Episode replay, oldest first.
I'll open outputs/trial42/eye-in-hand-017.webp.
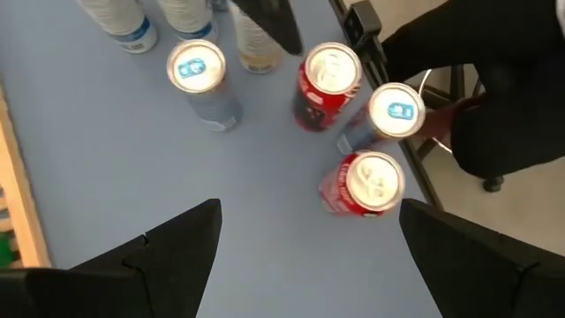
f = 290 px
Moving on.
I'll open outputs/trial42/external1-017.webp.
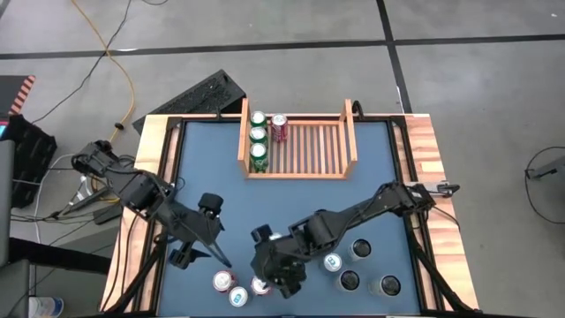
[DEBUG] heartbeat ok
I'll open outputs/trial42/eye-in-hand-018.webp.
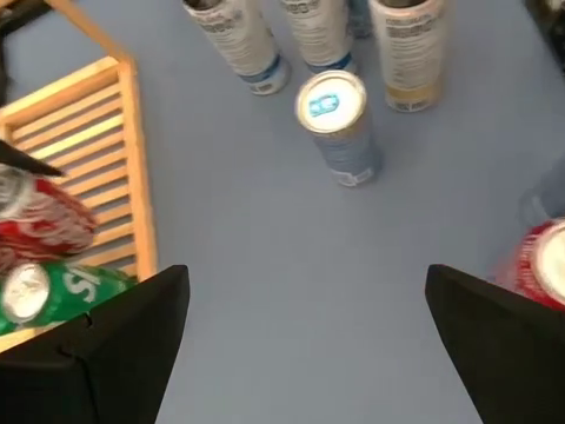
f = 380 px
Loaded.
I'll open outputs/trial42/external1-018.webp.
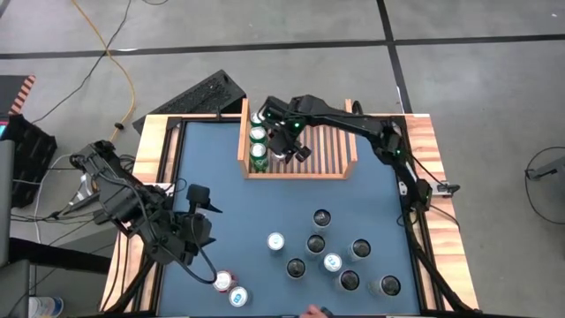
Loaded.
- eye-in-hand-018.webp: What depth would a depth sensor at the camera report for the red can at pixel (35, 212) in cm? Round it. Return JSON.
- {"value_cm": 34}
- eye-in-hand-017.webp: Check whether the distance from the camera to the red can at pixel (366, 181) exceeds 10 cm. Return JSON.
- {"value": true}
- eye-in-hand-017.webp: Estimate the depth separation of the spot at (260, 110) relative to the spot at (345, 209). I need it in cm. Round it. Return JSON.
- {"value_cm": 11}
